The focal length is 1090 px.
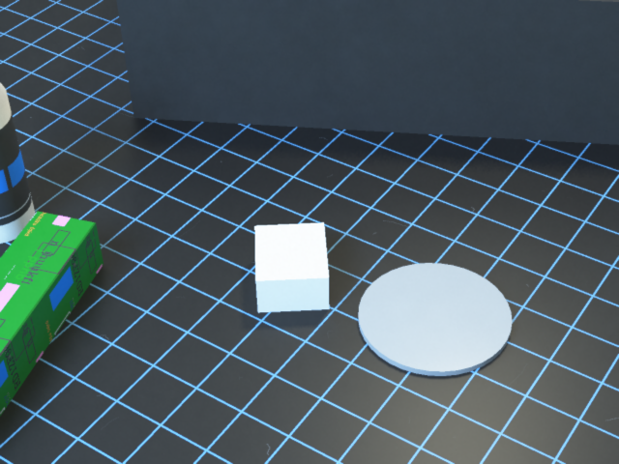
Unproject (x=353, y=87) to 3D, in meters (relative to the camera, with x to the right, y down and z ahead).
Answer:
(0.033, -0.109, 0.822)

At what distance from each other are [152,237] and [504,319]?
0.811 feet

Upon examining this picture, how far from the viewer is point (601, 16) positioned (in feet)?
2.492

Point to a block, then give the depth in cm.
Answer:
(291,268), 68.8 cm

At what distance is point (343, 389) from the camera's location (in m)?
0.647

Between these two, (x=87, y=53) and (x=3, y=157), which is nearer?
(x=3, y=157)

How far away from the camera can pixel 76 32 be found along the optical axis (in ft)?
3.178

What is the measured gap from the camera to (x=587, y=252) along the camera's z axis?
28.94 inches

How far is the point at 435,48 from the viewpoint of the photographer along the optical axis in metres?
0.792

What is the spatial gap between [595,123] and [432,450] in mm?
324

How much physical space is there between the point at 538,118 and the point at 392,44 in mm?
125

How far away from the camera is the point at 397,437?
0.619 m

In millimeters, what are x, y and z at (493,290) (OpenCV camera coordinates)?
(119, 38, 703)

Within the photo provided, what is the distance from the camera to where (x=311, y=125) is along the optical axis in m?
0.850

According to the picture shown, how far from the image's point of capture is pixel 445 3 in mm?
767

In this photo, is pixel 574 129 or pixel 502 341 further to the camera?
pixel 574 129

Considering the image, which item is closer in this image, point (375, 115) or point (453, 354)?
point (453, 354)

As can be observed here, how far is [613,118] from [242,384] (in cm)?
35.7
